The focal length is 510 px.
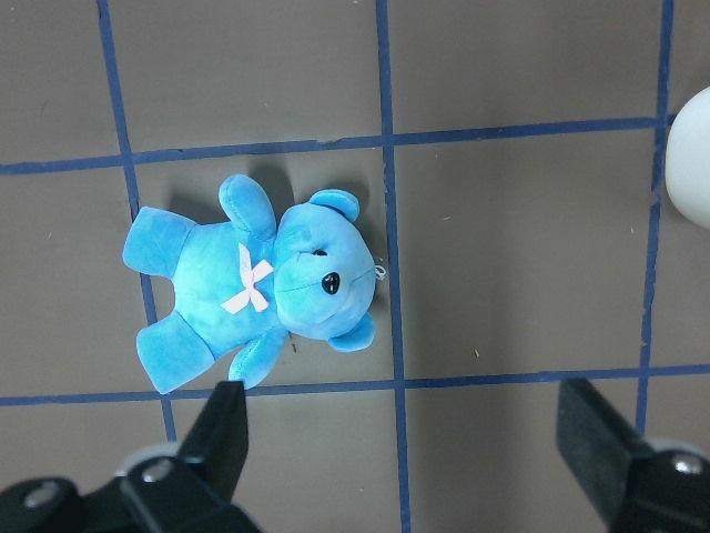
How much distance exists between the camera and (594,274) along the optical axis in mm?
475

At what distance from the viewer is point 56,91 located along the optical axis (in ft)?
1.520

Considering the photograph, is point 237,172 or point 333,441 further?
point 333,441

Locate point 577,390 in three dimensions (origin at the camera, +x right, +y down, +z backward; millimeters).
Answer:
(56, 32, -132)

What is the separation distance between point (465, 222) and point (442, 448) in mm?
224

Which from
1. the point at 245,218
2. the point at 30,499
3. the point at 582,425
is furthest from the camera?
the point at 245,218

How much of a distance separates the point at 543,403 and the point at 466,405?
0.242 feet

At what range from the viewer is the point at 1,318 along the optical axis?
50.2 centimetres

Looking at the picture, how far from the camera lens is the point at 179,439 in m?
0.520

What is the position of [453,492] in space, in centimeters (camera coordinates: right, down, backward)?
(9.4, 22.9, -51.7)

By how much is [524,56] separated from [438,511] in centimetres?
44.3

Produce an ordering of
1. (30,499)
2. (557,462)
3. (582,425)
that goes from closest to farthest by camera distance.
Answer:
(30,499) < (582,425) < (557,462)

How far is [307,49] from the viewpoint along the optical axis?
1.474ft

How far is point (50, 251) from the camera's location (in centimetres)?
48.9

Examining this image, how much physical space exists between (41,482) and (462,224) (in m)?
0.412

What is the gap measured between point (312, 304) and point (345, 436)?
0.590 ft

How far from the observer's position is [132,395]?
0.512 m

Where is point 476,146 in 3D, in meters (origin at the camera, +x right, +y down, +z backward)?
(0.104, -0.107, -0.459)

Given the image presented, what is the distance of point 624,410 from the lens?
1.626 ft

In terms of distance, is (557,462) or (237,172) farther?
(557,462)

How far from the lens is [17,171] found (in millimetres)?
477

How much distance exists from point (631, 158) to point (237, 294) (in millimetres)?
365

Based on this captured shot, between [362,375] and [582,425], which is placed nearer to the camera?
[582,425]
